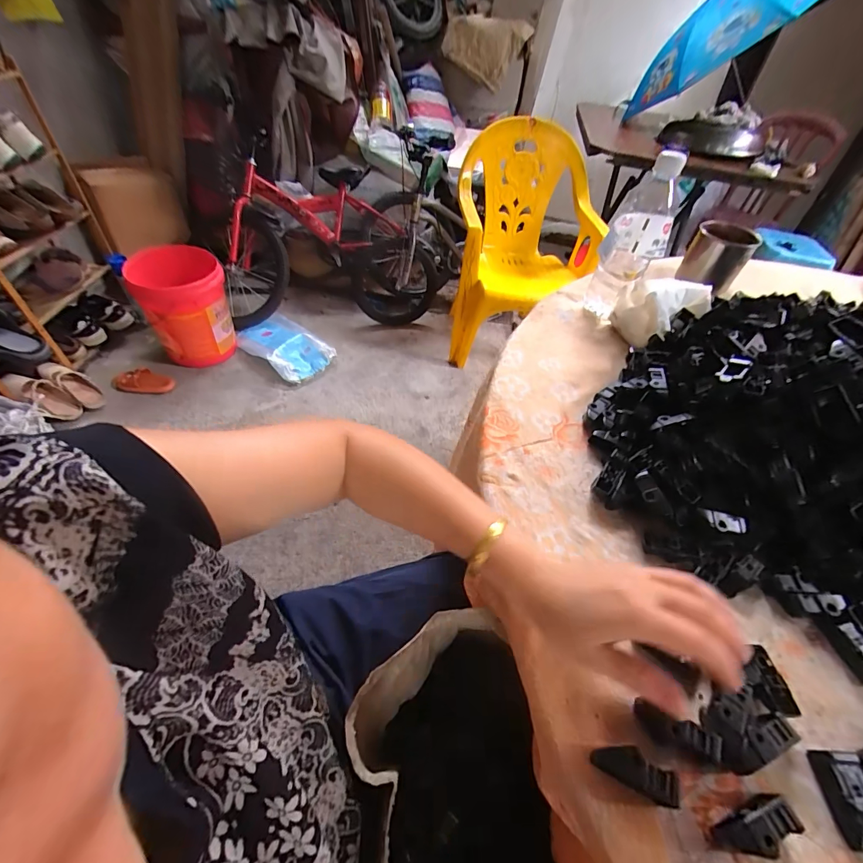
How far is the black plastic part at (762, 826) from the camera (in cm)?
23.8
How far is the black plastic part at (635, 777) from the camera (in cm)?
25.3
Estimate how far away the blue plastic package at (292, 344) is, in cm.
163.6
